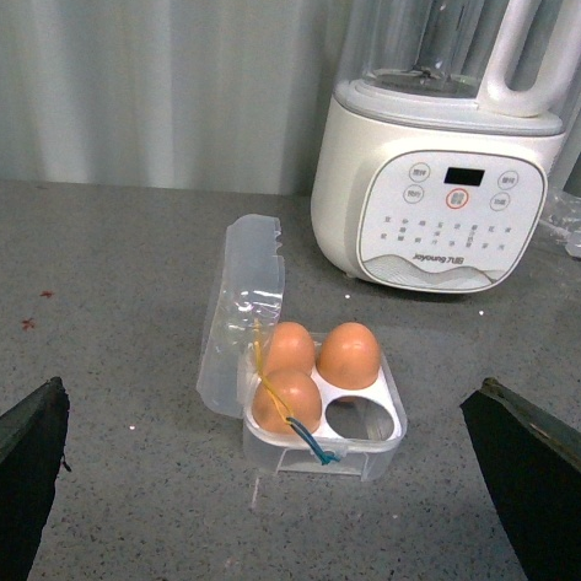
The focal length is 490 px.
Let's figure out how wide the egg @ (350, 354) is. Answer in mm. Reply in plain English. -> 38 millimeters or so.
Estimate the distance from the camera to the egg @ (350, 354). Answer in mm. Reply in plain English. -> 316 millimeters or so.
